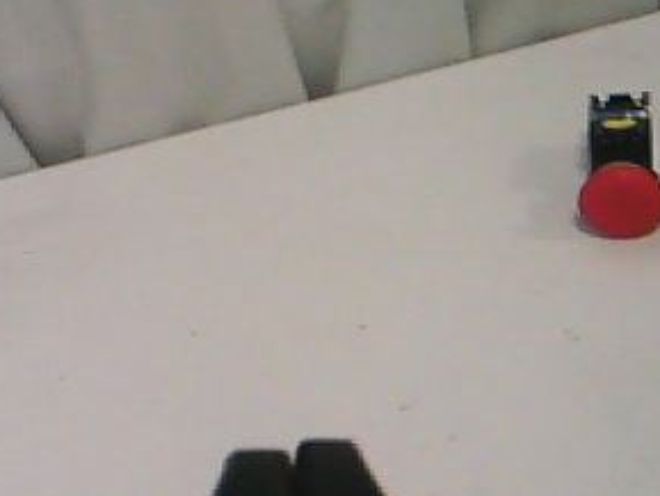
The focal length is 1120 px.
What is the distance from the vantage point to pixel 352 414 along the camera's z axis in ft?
1.483

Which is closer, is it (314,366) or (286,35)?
(314,366)

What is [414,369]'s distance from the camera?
0.468m

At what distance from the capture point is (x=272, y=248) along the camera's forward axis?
0.553 m

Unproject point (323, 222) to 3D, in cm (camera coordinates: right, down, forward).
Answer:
(-0.3, -1.3, 56.1)

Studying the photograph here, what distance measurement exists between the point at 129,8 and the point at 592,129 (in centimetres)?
25.5

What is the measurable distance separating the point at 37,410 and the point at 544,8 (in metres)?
0.376

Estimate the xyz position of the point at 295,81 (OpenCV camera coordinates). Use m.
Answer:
(-0.020, -0.097, 0.650)

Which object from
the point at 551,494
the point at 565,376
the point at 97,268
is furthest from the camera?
the point at 97,268

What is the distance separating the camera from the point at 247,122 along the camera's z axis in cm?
65.5

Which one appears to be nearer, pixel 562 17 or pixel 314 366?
pixel 314 366

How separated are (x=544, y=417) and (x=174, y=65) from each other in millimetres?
309

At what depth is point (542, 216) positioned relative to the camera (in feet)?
1.760

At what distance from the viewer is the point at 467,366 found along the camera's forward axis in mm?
464

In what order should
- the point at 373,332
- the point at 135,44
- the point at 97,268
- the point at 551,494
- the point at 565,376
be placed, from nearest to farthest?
the point at 551,494 < the point at 565,376 < the point at 373,332 < the point at 97,268 < the point at 135,44

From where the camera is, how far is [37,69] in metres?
0.622

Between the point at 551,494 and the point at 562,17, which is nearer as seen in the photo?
the point at 551,494

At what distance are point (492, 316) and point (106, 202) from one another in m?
0.236

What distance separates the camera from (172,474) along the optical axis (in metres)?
0.444

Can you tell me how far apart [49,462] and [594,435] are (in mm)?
218

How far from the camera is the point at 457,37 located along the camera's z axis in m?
0.652

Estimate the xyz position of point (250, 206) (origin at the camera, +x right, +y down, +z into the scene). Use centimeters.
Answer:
(-4.2, -2.2, 58.5)

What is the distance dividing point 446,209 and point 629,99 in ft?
0.333
